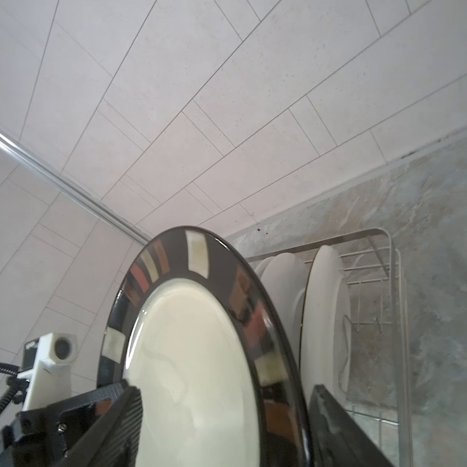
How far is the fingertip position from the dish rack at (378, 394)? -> 33.7 cm
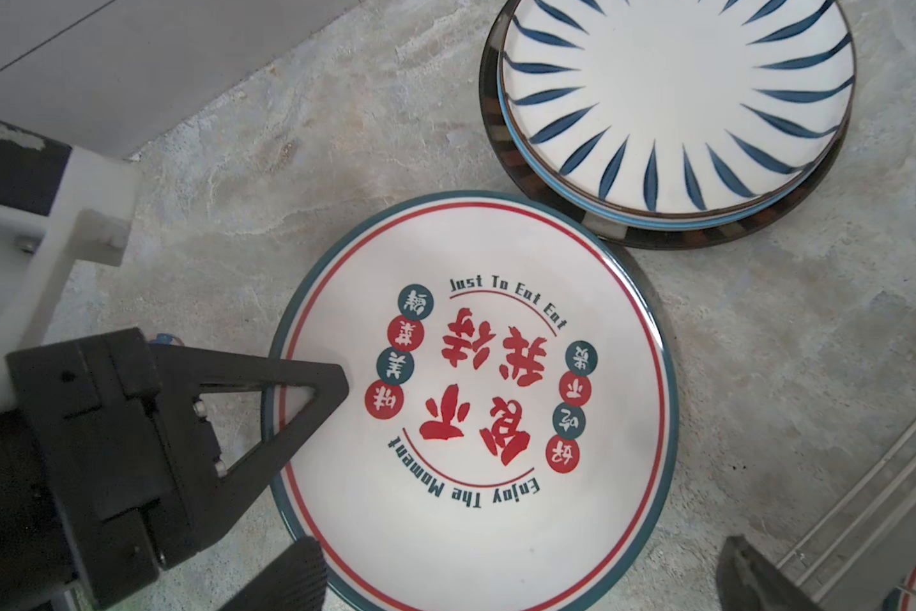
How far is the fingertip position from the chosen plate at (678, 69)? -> 27.3 cm
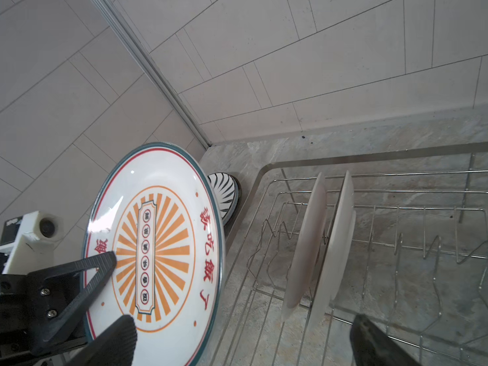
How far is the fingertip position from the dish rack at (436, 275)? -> 31.6 cm
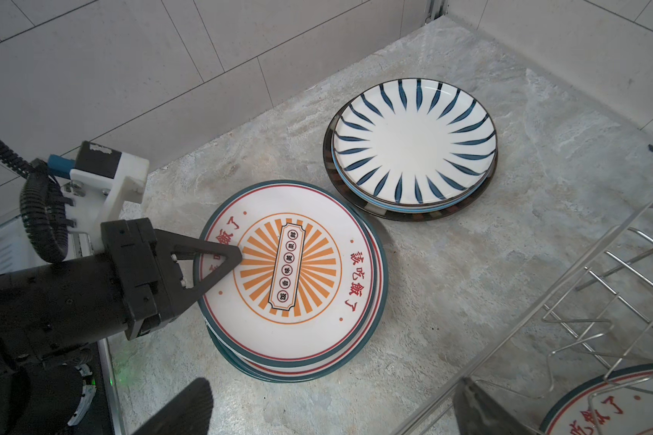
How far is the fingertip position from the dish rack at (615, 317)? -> 33.9 cm
